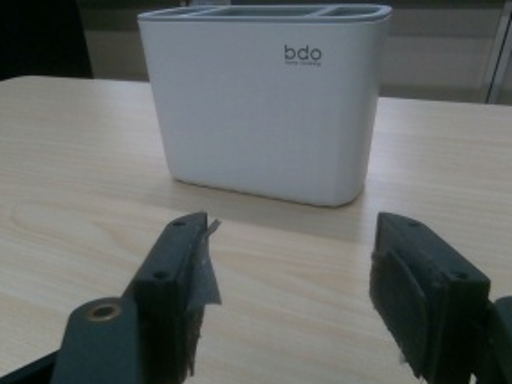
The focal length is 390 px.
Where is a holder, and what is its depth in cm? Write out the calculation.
Location: (267, 98)
Edge pixels: (155, 105), (375, 105)
Size in pixels = 375 − 155 = 220 px
Real size ≈ 14.1 cm
Distance from the camera = focal length × real size ÷ size in pixels = 390 × 14.1 ÷ 220 = 25.0 cm
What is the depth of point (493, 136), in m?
0.351
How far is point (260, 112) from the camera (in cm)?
23.6
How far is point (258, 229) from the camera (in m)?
0.240
